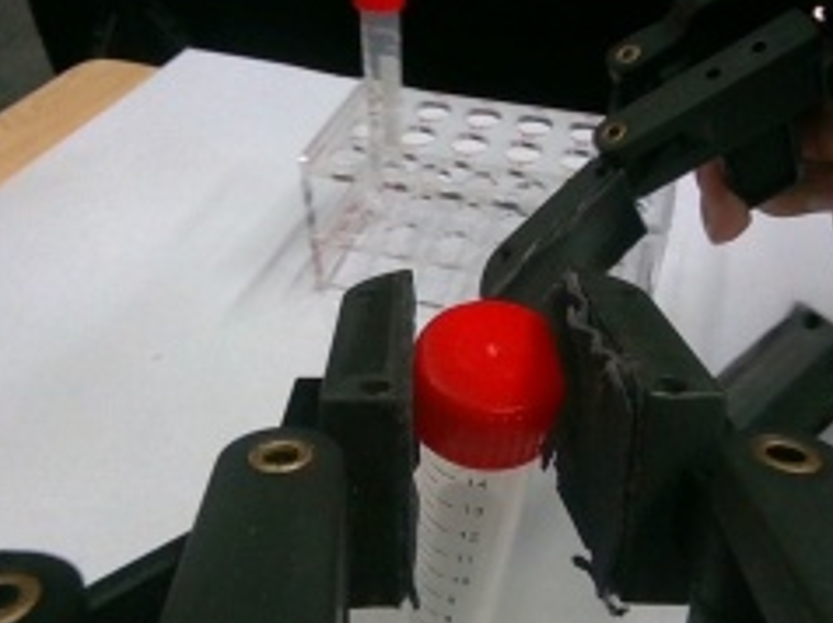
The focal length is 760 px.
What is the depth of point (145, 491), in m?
0.286
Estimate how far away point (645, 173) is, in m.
0.173
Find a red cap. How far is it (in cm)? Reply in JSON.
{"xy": [491, 386], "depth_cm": 8.8}
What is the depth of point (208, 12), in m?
1.283
